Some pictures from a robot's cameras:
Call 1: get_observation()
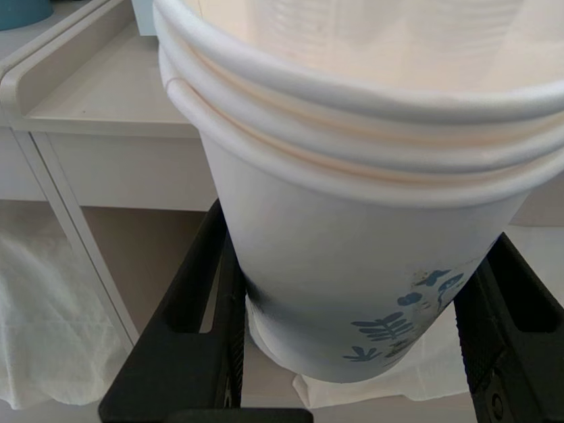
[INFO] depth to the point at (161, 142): 0.386 meters
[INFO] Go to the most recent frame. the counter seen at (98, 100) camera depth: 0.402 meters
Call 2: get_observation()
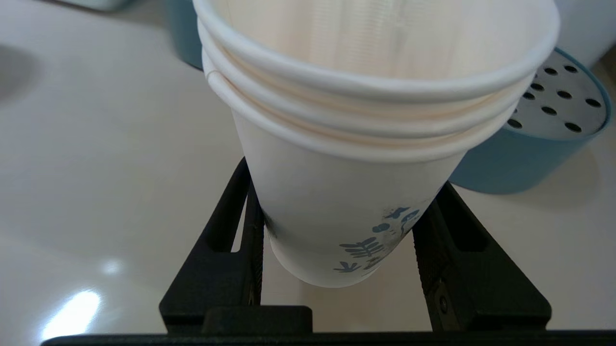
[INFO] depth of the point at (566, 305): 0.164 meters
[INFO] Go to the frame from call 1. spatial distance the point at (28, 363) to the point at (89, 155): 0.491 meters
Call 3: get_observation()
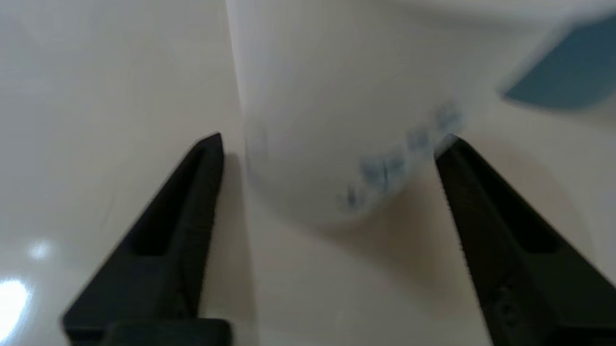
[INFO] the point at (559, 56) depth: 0.151 meters
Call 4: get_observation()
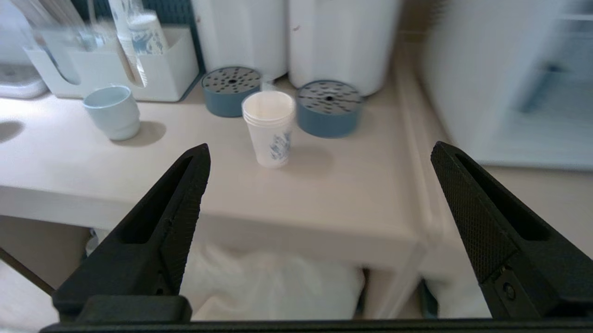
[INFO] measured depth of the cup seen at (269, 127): 0.421 meters
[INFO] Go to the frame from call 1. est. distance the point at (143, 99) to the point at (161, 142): 0.047 meters
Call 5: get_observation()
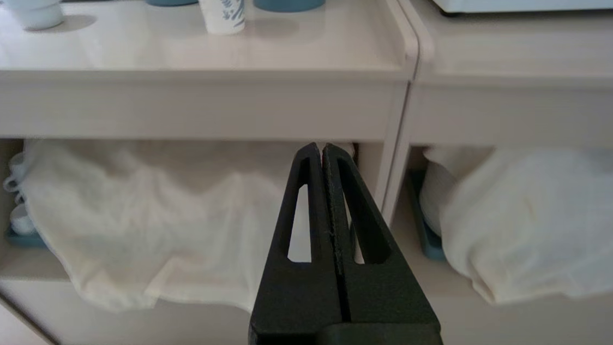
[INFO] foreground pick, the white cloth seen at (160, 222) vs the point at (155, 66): the point at (155, 66)
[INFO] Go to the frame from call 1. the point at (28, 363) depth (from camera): 0.726 meters
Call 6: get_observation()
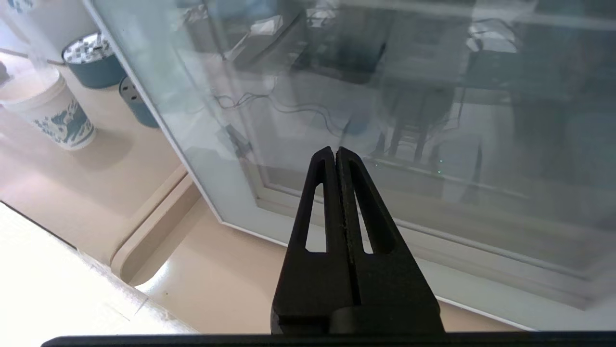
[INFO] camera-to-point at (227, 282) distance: 0.330 meters
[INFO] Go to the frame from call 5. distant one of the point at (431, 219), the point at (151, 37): the point at (431, 219)
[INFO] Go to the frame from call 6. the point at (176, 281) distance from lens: 0.338 meters
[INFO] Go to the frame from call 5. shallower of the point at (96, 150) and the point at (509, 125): the point at (509, 125)
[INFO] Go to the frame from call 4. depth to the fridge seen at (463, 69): 0.474 meters
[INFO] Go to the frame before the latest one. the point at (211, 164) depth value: 0.707 meters
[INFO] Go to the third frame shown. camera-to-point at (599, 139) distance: 0.156 meters
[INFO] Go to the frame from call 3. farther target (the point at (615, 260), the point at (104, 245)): the point at (615, 260)
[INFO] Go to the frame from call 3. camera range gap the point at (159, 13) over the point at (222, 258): 0.046 meters
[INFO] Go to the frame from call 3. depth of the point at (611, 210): 0.138 meters
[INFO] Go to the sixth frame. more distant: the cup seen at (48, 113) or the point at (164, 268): the cup seen at (48, 113)
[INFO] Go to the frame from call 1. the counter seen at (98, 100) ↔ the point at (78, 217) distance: 0.136 meters
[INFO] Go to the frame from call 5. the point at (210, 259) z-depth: 0.728 meters
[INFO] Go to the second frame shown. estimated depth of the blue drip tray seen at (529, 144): 0.174 meters
